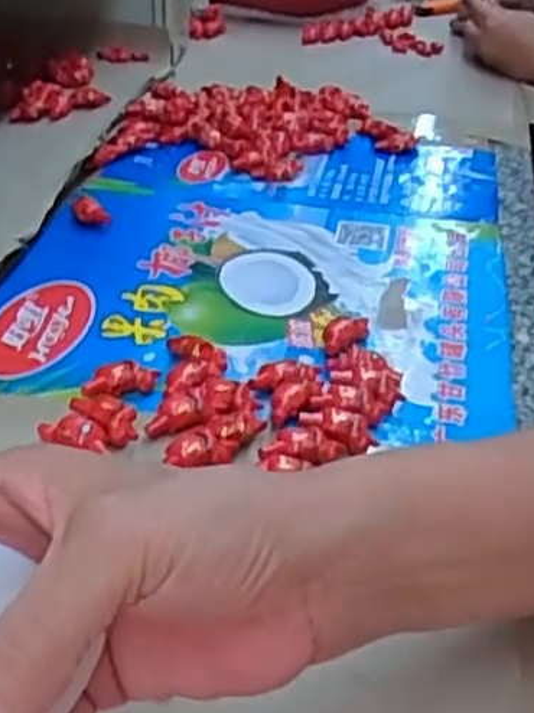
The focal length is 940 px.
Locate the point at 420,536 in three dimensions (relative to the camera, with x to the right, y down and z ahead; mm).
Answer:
(46, 53, 282)

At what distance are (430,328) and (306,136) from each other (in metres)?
0.26

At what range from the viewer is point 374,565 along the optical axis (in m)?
0.27

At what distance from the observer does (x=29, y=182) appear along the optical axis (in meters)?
0.62

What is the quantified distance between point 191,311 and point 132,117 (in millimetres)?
256

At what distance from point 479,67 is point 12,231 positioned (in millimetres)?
614

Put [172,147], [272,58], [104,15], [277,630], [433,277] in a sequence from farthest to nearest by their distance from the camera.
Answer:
1. [272,58]
2. [104,15]
3. [172,147]
4. [433,277]
5. [277,630]

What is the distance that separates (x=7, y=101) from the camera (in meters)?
0.72

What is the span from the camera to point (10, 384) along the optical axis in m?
0.47

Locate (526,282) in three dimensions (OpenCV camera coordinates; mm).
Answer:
(166, -48, 596)

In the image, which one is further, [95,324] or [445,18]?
[445,18]

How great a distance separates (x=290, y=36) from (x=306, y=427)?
69.9 centimetres

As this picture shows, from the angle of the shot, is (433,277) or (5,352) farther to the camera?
(433,277)

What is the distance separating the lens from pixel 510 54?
0.91 m

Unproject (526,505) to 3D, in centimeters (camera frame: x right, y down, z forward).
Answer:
(8.5, 4.9, 30.8)

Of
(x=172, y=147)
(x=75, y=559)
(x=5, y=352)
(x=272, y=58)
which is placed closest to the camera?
(x=75, y=559)

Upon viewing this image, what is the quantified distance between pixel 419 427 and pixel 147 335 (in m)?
0.16

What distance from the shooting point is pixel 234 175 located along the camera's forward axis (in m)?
0.68

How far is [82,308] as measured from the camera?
0.53 m

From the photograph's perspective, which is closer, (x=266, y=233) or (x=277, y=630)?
(x=277, y=630)

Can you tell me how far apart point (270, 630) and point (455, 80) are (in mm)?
865

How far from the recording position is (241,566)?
0.24m

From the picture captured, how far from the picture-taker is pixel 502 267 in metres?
0.59
